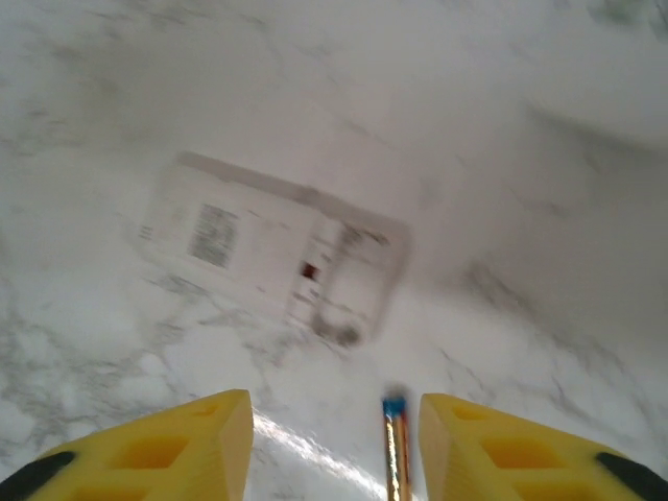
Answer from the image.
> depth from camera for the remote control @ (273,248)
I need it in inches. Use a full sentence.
From where the picture was taken, the remote control @ (273,248) is about 7.1 inches away.
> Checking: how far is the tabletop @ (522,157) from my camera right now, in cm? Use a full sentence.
From the lens, the tabletop @ (522,157) is about 16.7 centimetres away.
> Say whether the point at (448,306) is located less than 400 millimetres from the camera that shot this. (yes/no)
yes
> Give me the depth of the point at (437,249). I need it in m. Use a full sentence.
From the lens, the point at (437,249) is about 0.175 metres away.
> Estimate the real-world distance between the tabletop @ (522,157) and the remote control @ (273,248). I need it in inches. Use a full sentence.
From the tabletop @ (522,157) to the remote control @ (273,248) it is 4.4 inches.
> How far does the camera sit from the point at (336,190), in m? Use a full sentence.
In camera coordinates, the point at (336,190) has a depth of 0.191 metres.
